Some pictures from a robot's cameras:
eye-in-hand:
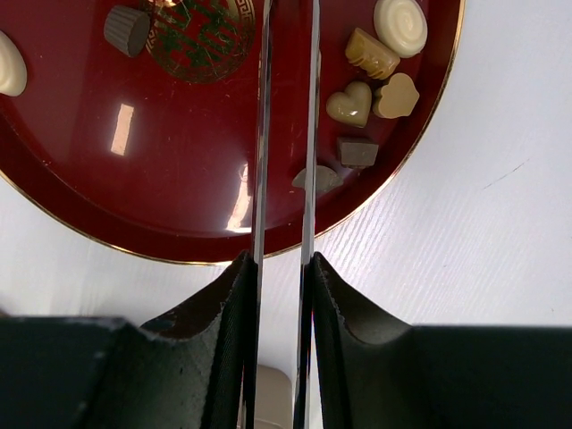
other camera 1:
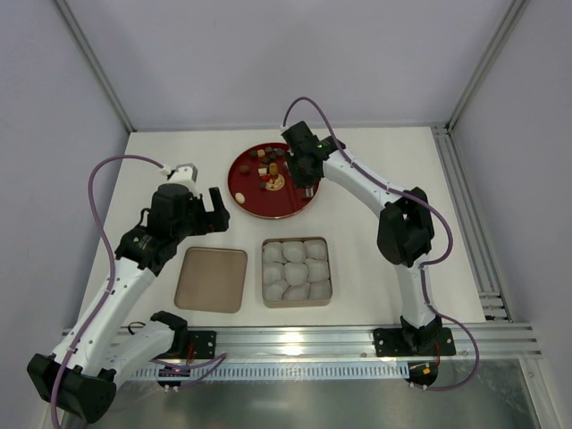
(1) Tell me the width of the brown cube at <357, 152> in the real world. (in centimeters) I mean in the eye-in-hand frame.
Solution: About 2.3cm, judging by the image.
